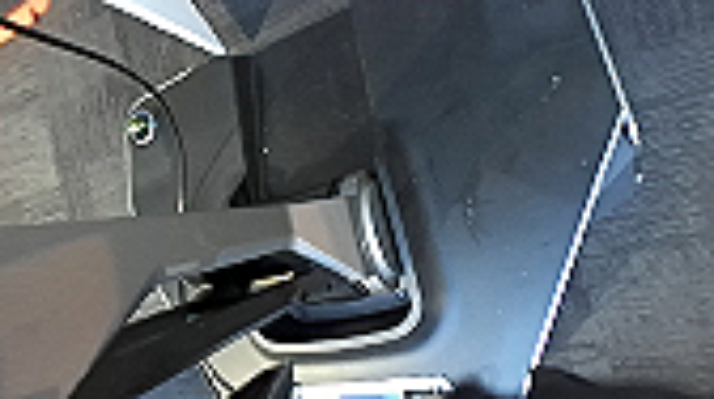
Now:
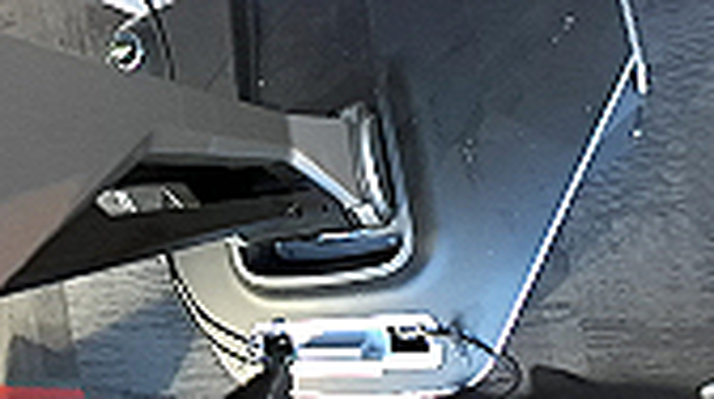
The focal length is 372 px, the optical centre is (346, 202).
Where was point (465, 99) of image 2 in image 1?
[462, 160]
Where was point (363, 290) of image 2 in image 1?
[376, 354]
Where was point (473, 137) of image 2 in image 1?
[473, 196]
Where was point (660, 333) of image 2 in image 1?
[695, 371]
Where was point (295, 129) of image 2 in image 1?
[296, 218]
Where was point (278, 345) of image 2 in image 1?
out of view
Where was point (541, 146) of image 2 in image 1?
[542, 203]
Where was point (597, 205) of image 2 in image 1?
[612, 239]
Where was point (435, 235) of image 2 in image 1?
[444, 297]
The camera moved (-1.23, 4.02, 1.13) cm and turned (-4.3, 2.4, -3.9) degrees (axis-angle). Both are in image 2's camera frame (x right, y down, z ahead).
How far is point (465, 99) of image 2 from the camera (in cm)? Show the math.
Same point in image 1: (462, 160)
Lens distortion: small
With the camera's turn undone = (462, 160) rotated by (4.3, -2.4, 3.9) degrees = (450, 140)
Parallax in y = 140 − 99 = 41 px
Pixels from centre = 140 − 202 = -62 px
Depth = (focal length × move down − pixels from centre × move ahead) / parallax = (372 × 4.02 − (-62) × 1.13) / 41 = (1495.44 − (-70.06)) / 41 = 1565.5 / 41 = 38.2 cm
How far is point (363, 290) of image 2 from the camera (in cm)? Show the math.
Same point in image 1: (376, 354)
Lens distortion: small
With the camera's turn undone = (376, 354) rotated by (4.3, -2.4, 3.9) degrees = (351, 323)
Parallax in y = 323 − 290 = 33 px
Pixels from centre = 323 − 202 = 121 px
Depth = (focal length × move down − pixels from centre × move ahead) / parallax = (372 × 4.02 − 121 × 1.13) / 33 = (1495.44 − 136.73) / 33 = 1358.71 / 33 = 41.2 cm
